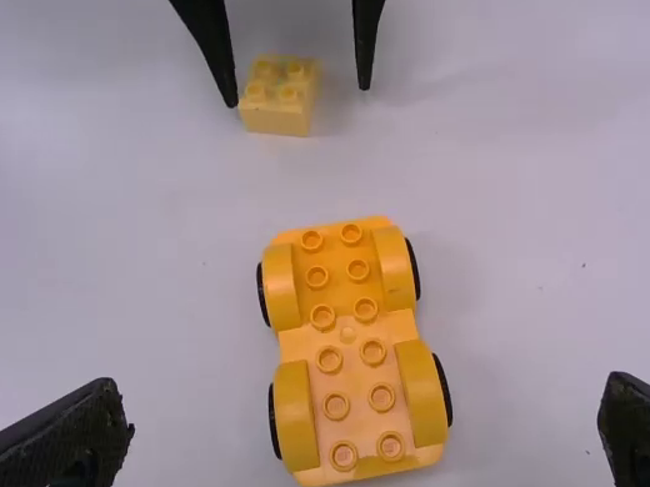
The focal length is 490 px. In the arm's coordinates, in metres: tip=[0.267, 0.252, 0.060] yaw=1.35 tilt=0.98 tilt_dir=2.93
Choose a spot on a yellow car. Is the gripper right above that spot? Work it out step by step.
Yellow car: pixel (359, 392)
Where the gripper would land: (366, 444)
Offset right in the picture ≈ -0.002 m
Offset up in the picture ≈ 0.017 m
Picture right, in the arm's axes = (cos(yaw), sin(yaw)) = (cos(1.35), sin(1.35)) = (0.219, 0.976)
Picture up, in the arm's axes = (-sin(yaw), cos(yaw)) = (-0.976, 0.219)
Move = offset right × picture right + offset up × picture up = -0.002 × (0.219, 0.976) + 0.017 × (-0.976, 0.219) = (-0.017, 0.002) m
Target = tip + move = (0.267, 0.252) + (-0.017, 0.002) = (0.250, 0.254) m
Length of the move = √((-0.017)² + 0.002²) = 0.017 m
Lined up (within 0.02 m)? 0.017 < 0.02, so yes
